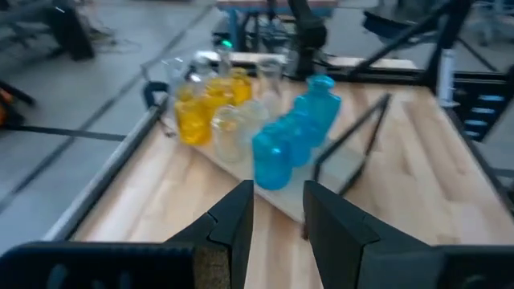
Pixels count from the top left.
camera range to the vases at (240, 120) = 45 centimeters
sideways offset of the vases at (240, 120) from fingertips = left: 4 centimeters
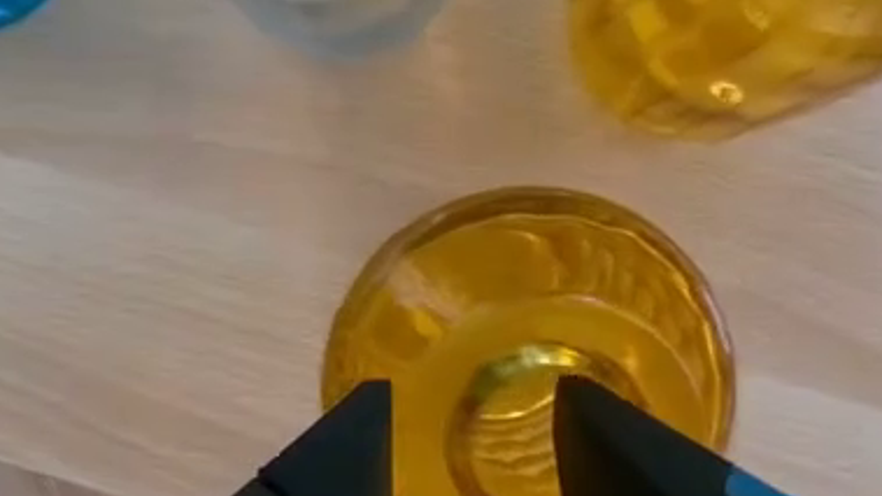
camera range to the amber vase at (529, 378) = 12 centimeters
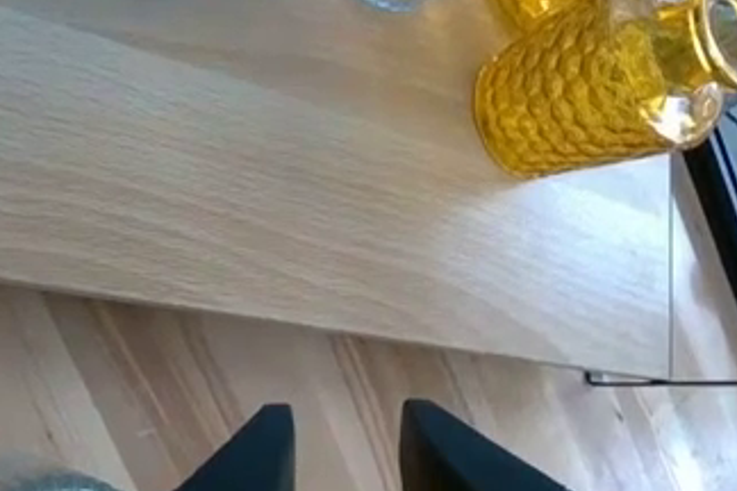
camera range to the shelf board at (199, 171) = 26 centimeters
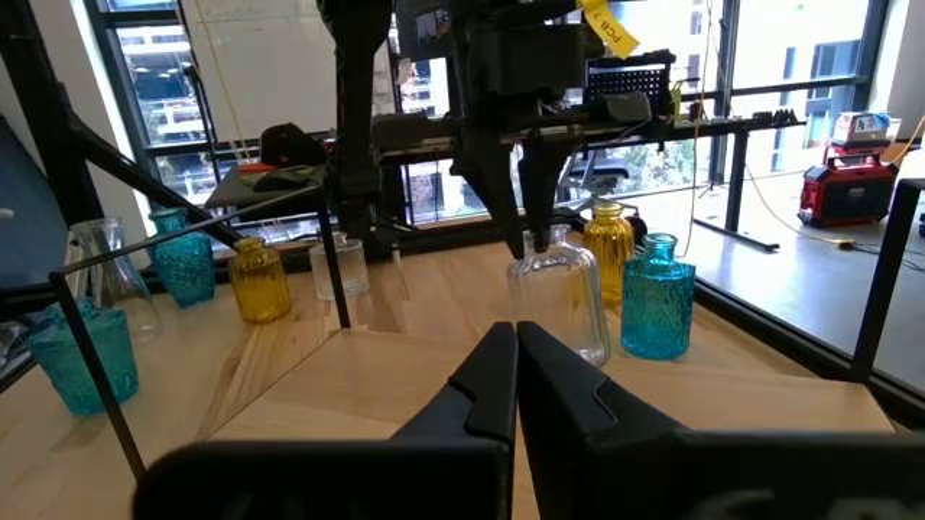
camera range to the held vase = 30 centimeters
